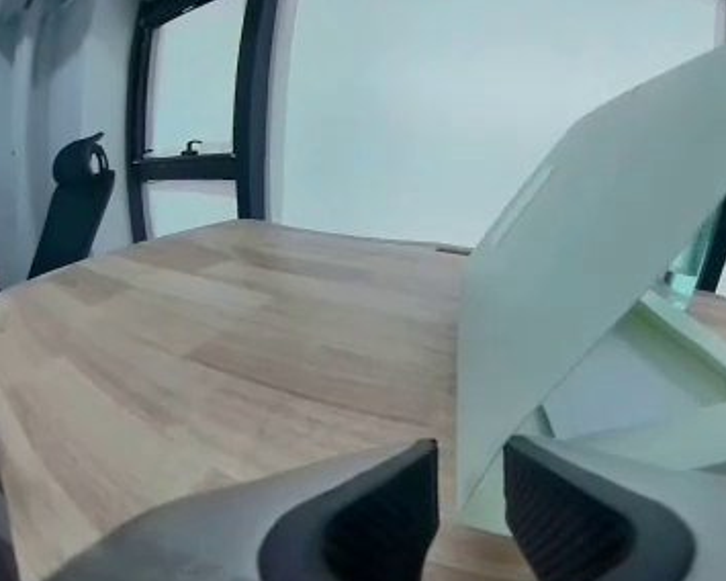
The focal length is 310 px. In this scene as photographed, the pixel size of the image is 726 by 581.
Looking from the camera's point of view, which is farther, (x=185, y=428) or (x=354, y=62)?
(x=354, y=62)

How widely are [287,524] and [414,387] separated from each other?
20.4 centimetres

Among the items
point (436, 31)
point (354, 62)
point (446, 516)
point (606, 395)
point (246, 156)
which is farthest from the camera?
point (246, 156)

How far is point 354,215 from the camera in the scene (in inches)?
44.50

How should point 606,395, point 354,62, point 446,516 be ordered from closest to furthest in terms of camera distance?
point 446,516, point 606,395, point 354,62

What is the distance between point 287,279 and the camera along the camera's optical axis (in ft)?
1.607

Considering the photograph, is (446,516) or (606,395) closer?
(446,516)

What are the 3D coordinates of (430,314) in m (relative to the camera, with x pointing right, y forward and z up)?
(0.083, 0.379, -0.030)

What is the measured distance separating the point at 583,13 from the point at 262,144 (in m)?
1.193

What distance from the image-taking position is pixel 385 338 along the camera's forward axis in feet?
1.086

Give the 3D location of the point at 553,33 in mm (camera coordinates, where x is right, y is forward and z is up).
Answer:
(506, 623, 775)

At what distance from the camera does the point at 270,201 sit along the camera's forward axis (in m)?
1.259

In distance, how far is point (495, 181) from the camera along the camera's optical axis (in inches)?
33.93

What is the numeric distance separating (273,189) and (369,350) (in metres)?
1.101

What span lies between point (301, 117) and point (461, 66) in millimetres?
603

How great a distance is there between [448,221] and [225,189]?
0.961 metres

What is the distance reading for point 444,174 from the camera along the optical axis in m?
0.931

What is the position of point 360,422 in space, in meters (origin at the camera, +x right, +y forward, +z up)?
(-0.004, 0.223, -0.097)

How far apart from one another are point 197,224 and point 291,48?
2.907ft

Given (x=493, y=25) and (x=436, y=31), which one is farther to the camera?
(x=436, y=31)

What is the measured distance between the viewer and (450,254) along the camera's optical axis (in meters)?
0.632

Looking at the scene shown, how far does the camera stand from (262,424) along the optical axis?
223 millimetres

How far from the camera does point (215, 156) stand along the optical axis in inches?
49.75
